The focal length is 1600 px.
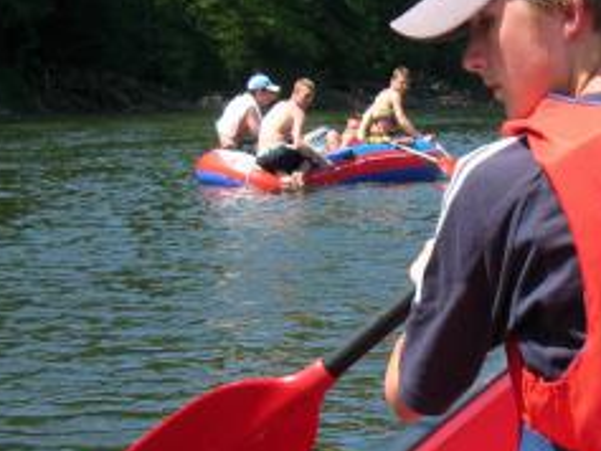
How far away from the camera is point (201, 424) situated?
311 cm

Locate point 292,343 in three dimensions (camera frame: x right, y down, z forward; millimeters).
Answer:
(-35, 548, 7464)

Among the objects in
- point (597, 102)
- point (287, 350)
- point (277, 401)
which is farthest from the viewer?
point (287, 350)

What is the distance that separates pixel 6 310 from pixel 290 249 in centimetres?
270

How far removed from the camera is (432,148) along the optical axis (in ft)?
51.6

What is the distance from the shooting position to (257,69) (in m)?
43.6

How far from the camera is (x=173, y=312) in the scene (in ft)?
27.5

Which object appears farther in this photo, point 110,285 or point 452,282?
point 110,285

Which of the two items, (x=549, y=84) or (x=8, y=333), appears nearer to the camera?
(x=549, y=84)

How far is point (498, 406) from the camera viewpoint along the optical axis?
3482 mm

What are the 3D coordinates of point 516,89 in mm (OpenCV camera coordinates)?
(271, -172, 2010)

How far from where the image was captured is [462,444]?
10.7 feet

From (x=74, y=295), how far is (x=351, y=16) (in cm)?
3847

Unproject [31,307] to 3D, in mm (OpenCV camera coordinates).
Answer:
(-1396, 435, 8578)

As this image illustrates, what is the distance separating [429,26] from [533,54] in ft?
0.45

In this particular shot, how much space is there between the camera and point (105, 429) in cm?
586

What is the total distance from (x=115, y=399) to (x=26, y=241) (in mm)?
5175

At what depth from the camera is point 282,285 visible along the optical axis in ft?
30.2

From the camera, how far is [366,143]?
15.5m

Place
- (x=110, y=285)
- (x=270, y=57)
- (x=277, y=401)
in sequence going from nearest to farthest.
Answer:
(x=277, y=401) → (x=110, y=285) → (x=270, y=57)

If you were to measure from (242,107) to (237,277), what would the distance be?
6322 millimetres

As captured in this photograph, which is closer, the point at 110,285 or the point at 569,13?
the point at 569,13

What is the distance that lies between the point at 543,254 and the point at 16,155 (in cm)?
1866
